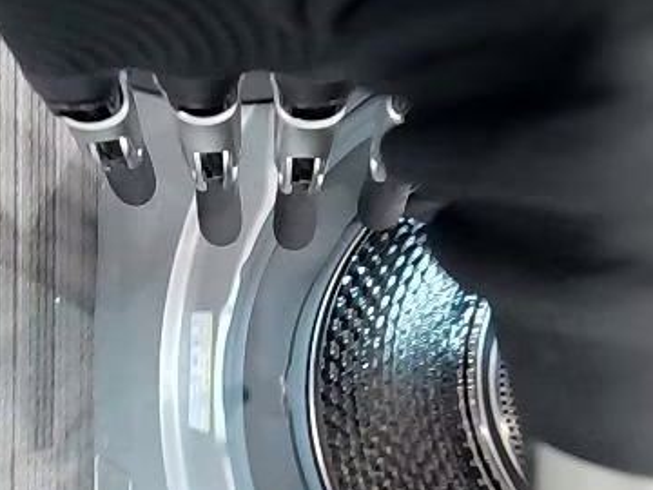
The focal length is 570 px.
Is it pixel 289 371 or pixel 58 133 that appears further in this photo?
pixel 58 133

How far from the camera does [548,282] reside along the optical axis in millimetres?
69

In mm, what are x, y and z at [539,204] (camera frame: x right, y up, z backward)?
(22, 4, -64)

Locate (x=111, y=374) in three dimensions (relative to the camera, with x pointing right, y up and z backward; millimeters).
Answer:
(-208, -125, -524)

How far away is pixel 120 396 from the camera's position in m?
0.501

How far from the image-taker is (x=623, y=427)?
0.073 m

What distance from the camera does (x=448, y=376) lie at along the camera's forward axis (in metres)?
0.672

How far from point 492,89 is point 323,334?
1.142ft

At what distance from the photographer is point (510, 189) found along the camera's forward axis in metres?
0.065

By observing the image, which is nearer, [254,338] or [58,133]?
[254,338]

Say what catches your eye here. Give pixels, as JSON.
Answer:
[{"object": "steel drum", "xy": [418, 449]}]

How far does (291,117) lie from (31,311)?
490mm

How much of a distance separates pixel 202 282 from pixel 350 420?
0.246m

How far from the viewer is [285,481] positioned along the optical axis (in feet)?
1.230

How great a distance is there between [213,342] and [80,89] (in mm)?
321

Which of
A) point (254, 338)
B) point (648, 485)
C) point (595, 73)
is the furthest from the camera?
point (254, 338)

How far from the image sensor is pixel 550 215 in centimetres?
6.5

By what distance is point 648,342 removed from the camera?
0.066 metres
